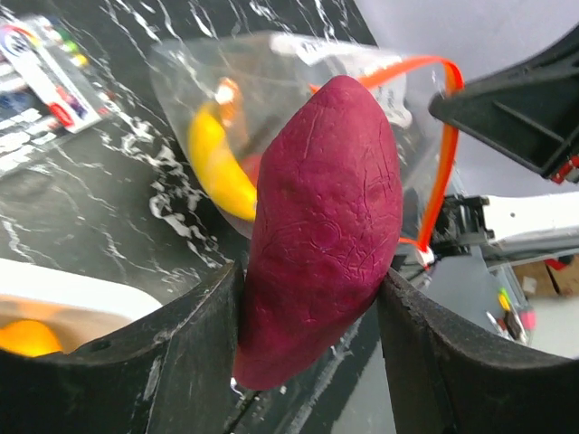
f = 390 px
how far between the purple toy sweet potato at pixel (x=321, y=225) and the spot at (x=466, y=325)
Reply in plain English. Best guess: 4.7 cm.
Could you work out the distance between the spot at (x=504, y=136) and the spot at (x=273, y=168)? Reply in plain English. They're about 19.1 cm apart.
Range to the purple toy sweet potato at pixel (x=321, y=225)? Reply in plain English. I'd say 11.3 cm.
the spot at (x=499, y=192) further than 60 cm from cam Yes
I want to know how far the spot at (x=425, y=331) is from the camera. Reply in plain English. It's about 8.0 cm away.
Between the spot at (x=479, y=184) and the spot at (x=425, y=331), how far is it? Reply in plain English. Just about 84.7 cm.
please estimate depth for the spot at (x=273, y=168)
Reply in plain English. 11.7 cm from the camera.
I'm trying to tell which is farther from the camera, the spot at (x=479, y=184) or the spot at (x=504, y=136). Reply in plain English. Probably the spot at (x=479, y=184).
